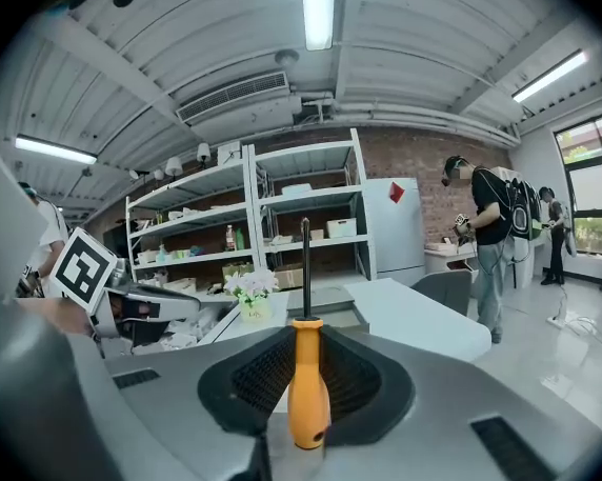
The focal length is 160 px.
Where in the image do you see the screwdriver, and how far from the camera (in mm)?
[308, 384], 92 mm

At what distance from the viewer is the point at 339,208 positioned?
6.094 ft

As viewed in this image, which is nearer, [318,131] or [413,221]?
[413,221]

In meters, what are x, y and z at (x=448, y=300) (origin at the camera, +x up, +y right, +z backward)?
(-0.312, 0.791, -0.626)

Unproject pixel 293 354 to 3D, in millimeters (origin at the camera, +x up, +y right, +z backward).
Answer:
(-77, -6, -94)

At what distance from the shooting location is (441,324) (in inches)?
12.37

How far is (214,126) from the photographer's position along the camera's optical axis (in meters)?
1.582

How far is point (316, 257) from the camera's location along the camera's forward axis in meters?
1.921

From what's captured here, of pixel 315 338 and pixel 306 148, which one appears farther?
pixel 306 148

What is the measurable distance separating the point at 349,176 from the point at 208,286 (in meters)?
2.234

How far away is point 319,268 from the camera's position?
191.6 cm

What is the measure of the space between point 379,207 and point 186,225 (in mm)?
2145

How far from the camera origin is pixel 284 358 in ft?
0.282

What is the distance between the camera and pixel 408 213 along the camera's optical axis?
1260 millimetres

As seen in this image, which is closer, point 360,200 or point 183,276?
point 360,200

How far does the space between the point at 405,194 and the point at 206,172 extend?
189.0 cm

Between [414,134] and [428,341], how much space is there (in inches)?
105.17

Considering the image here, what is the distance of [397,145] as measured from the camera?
71.09 inches
